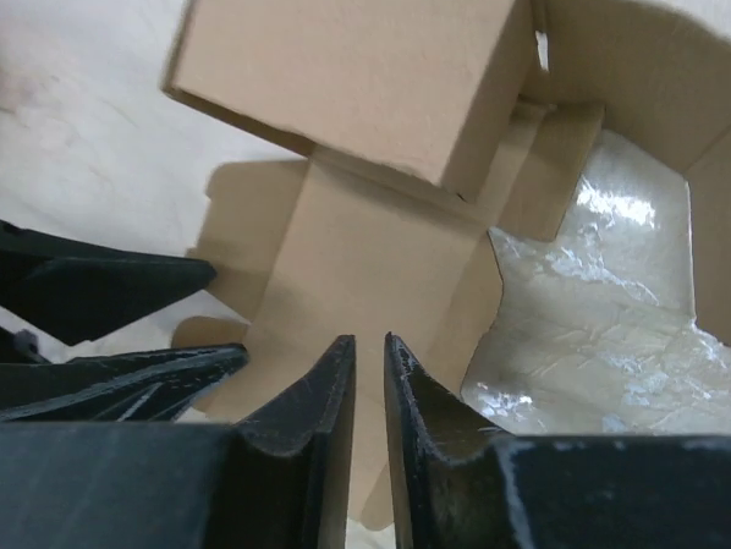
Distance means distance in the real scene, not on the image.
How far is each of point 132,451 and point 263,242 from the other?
0.799ft

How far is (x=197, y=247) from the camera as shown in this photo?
248 mm

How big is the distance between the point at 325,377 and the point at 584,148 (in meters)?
0.15

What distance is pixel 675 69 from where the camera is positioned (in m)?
0.13

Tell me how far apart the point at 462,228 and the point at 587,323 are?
69 mm

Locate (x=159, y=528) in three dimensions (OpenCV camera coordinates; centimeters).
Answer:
(-1.3, 1.6, 2.9)

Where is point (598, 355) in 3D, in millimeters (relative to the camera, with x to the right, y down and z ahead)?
(100, 35, 204)

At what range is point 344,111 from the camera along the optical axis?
0.462ft

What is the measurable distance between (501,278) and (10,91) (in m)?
0.38

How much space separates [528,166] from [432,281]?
0.223 feet

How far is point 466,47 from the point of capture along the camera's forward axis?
0.13 m

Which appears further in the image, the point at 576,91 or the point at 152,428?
the point at 576,91

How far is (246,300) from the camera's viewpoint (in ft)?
0.89

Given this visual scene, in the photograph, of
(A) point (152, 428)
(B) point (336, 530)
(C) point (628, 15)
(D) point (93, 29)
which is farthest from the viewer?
(D) point (93, 29)

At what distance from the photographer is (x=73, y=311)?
0.688ft

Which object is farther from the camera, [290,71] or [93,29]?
[93,29]

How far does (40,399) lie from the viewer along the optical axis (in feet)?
0.48

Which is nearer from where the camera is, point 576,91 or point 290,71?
point 290,71

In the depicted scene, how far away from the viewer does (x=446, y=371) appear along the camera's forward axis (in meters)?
0.23

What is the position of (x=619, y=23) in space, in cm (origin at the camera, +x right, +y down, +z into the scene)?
(6.6, -6.5, 12.4)

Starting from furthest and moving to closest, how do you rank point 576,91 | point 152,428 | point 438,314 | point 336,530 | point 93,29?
point 93,29, point 438,314, point 576,91, point 336,530, point 152,428

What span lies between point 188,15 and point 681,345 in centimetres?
22.2

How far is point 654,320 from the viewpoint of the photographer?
0.20 m
